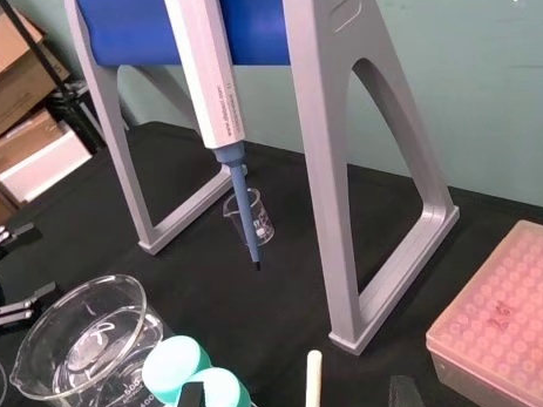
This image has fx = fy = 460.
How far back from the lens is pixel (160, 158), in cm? about 73.5cm
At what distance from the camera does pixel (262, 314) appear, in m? about 0.406m
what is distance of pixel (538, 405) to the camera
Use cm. about 23.0cm
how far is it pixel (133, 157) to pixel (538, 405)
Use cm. about 68.0cm
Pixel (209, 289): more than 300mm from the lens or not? yes
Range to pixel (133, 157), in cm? about 77.3cm
